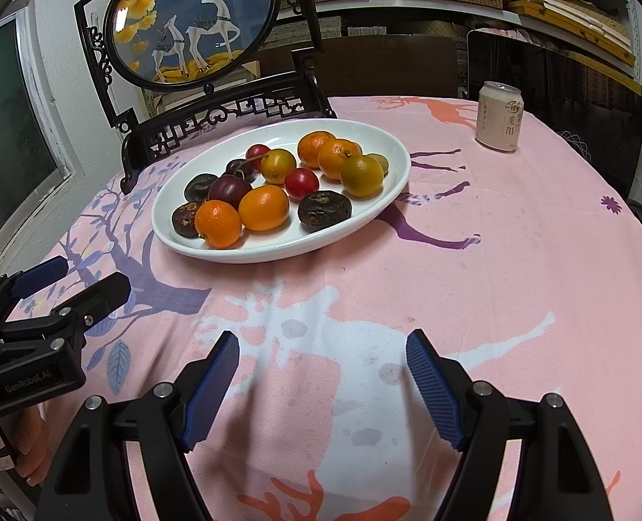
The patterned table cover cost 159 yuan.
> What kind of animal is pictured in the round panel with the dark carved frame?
The round panel shows pale, deer-like animals.
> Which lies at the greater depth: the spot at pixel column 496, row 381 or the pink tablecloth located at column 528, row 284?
the pink tablecloth located at column 528, row 284
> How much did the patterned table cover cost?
It cost 159 yuan.
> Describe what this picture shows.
A white plate of assorted fruit and a can sit on a table covered with a patterned pink cloth, with black gripper jaws in the foreground and a dark carved frame behind.
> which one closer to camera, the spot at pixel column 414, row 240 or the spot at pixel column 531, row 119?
the spot at pixel column 414, row 240
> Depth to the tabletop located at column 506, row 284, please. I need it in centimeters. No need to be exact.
16 cm
